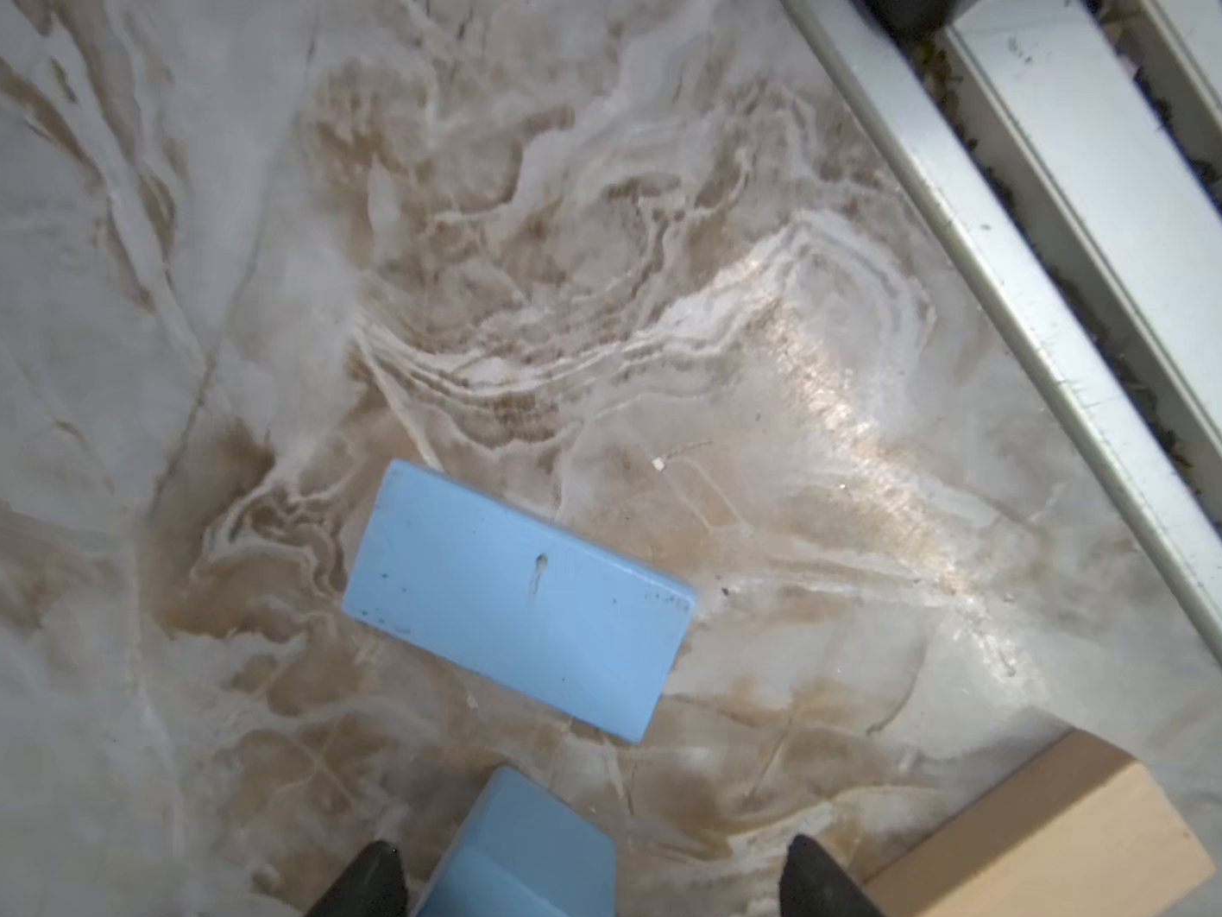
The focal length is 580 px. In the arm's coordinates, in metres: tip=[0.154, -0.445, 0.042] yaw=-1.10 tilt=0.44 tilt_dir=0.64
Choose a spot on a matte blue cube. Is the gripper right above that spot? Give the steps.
Matte blue cube: pixel (510, 904)
Where the gripper would land: (604, 786)
Error right in the image ≈ -0.013 m
Error up in the image ≈ -0.004 m
Image right, in the arm's axes = (cos(yaw), sin(yaw)) = (cos(-1.10), sin(-1.10)) = (0.454, -0.891)
Image up, in the arm's axes = (-sin(yaw), cos(yaw)) = (0.891, 0.454)
Move = error right × image right + error up × image up = -0.013 × (0.454, -0.891) + (-0.004) × (0.891, 0.454) = (-0.009, 0.010) m
Target = tip + move = (0.154, -0.445) + (-0.009, 0.010) = (0.145, -0.435) m
Length of the move = √((-0.009)² + 0.010²) = 0.013 m
Lined up (within 0.02 m)? 0.013 < 0.02, so yes
